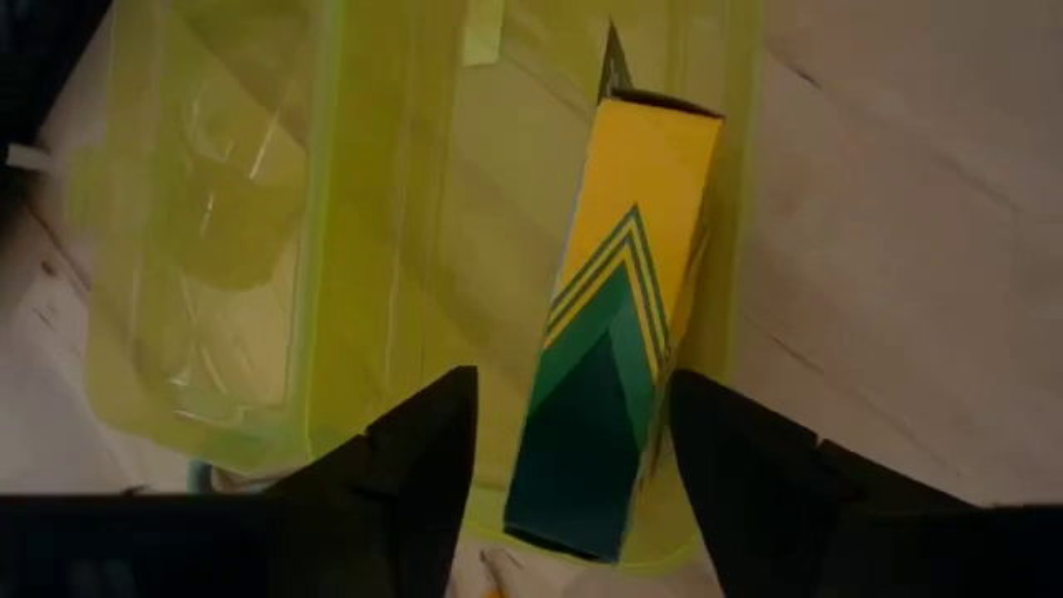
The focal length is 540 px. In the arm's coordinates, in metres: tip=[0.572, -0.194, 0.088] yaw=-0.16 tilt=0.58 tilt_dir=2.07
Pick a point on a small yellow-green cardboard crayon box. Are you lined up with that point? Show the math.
Small yellow-green cardboard crayon box: at (622, 304)
Going straight down, the gripper lands at: (585, 398)
Gap right in the picture ≈ 0.011 m
Gap up in the picture ≈ 0.018 m
Picture right, in the arm's axes = (cos(yaw), sin(yaw)) = (cos(-0.16), sin(-0.16)) = (0.987, -0.159)
Picture up, in the arm's axes = (-sin(yaw), cos(yaw)) = (0.159, 0.987)
Move = gap right · picture right + gap up · picture up = 0.011 · (0.987, -0.159) + 0.018 · (0.159, 0.987) = (0.014, 0.016) m
Goal = tip + move = (0.572, -0.194) + (0.014, 0.016) = (0.586, -0.178) m
Distance to move = √(0.014² + 0.016²) = 0.021 m
Lined up (within 0.02 m)? 0.021 ≥ 0.02, so no
